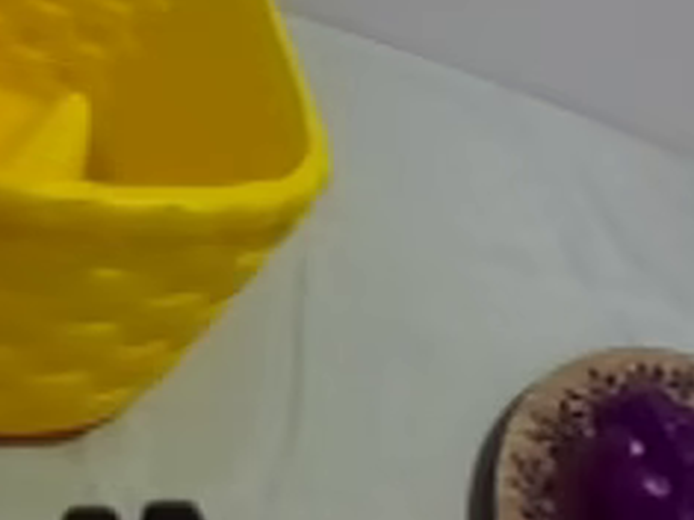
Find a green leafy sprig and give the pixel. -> This image doesn't seem to have a green leafy sprig in it.
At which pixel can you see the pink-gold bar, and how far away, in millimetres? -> I'd need a view that shows the pink-gold bar, and this one doesn't.
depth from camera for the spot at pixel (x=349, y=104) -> 655mm
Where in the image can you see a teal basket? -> The camera can't see the teal basket from here.
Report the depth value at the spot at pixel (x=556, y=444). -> 463mm
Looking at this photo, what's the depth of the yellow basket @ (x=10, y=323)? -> 315mm
